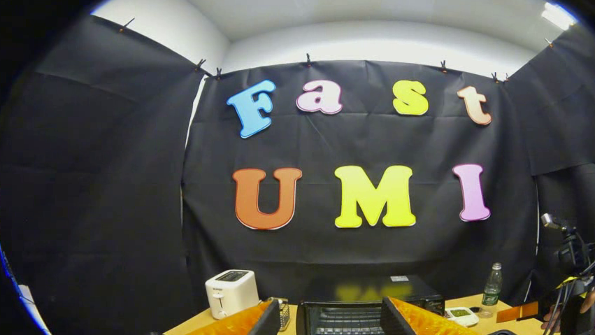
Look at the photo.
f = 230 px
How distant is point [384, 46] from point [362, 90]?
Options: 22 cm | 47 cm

47 cm

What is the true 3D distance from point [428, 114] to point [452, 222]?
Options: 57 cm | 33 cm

57 cm

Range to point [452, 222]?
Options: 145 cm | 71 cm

71 cm

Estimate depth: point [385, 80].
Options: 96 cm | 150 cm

96 cm

